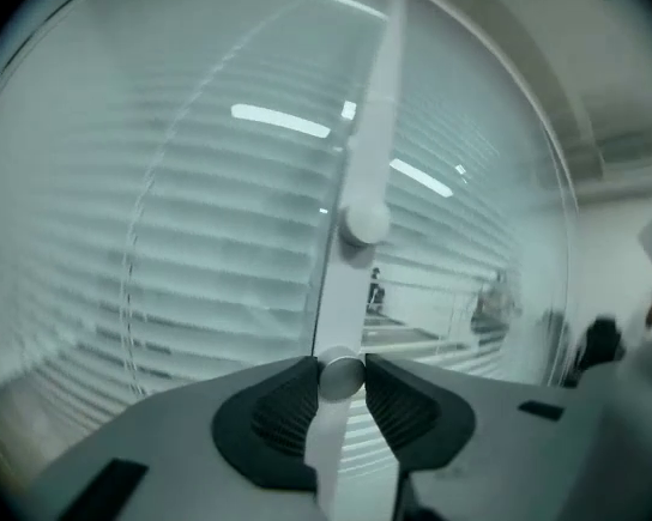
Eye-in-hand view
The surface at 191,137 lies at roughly eleven centimetres from the camera.
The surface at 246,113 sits twelve centimetres from the camera.
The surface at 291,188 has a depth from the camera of thirteen centimetres.
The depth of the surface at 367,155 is twelve centimetres.
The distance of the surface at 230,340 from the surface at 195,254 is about six centimetres.
